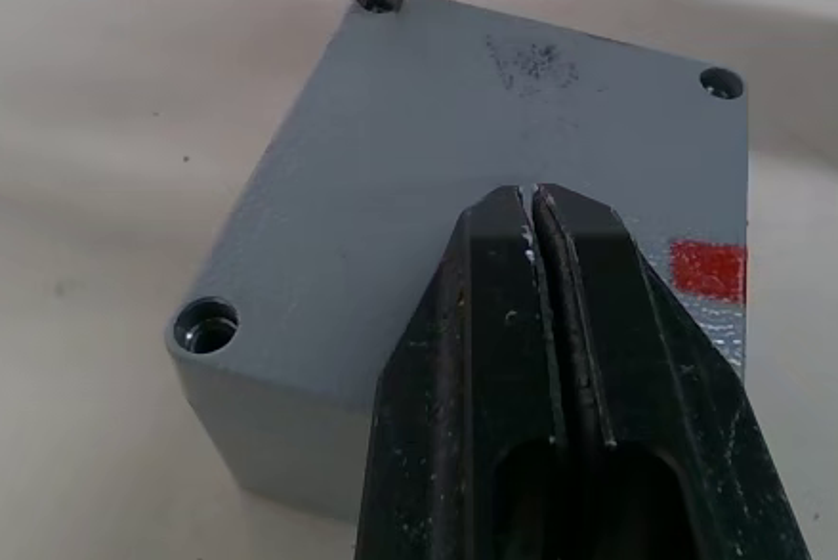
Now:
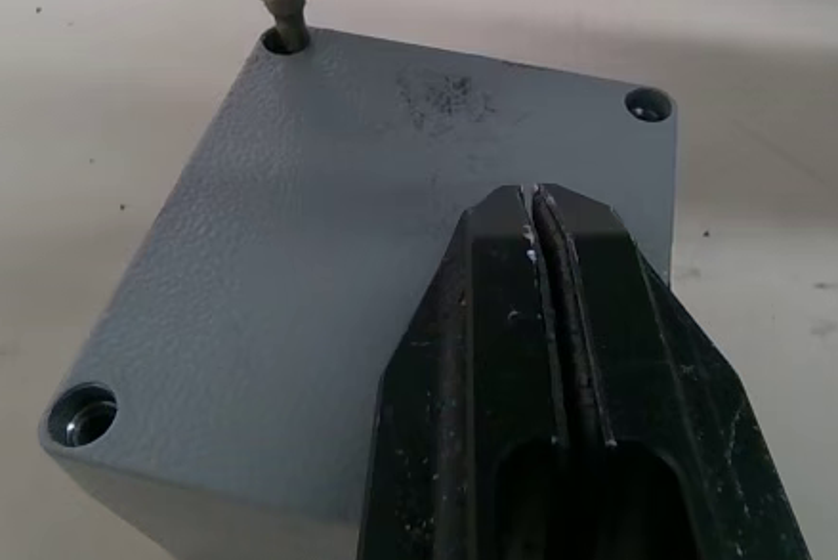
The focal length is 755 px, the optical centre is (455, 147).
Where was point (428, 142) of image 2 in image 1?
[517, 102]
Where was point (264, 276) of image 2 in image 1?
[369, 211]
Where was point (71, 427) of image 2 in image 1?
[192, 334]
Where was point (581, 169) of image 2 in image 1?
[659, 136]
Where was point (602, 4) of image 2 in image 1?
[648, 0]
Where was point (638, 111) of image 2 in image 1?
[710, 90]
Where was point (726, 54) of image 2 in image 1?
[766, 55]
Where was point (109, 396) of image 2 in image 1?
[226, 310]
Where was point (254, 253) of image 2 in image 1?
[359, 190]
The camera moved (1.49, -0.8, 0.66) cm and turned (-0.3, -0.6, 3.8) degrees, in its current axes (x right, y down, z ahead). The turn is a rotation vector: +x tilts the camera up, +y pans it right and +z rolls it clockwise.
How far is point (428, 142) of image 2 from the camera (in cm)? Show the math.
Same point in image 1: (517, 102)
Lens distortion: small
With the camera's turn undone = (517, 102) rotated by (0.3, 0.6, -3.8) degrees = (522, 94)
Disparity in x = 522 - 428 = 94 px
Pixels from centre = 522 - 455 = 67 px
Depth = (focal length * move right - pixels from centre * move ahead) / disparity = (755 * 1.49 - 67 * 0.66) / 94 = (1124.95 - 44.22) / 94 = 1080.73 / 94 = 11.5 cm
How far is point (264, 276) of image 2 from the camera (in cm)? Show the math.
Same point in image 1: (369, 211)
Lens distortion: small
With the camera's turn undone = (369, 211) rotated by (0.3, 0.6, -3.8) degrees = (381, 212)
Disparity in x = 381 - 264 = 117 px
Pixels from centre = 381 - 455 = -74 px
Depth = (focal length * move right - pixels from centre * move ahead) / disparity = (755 * 1.49 - (-74) * 0.66) / 117 = (1124.95 - (-48.84)) / 117 = 1173.79 / 117 = 10.0 cm
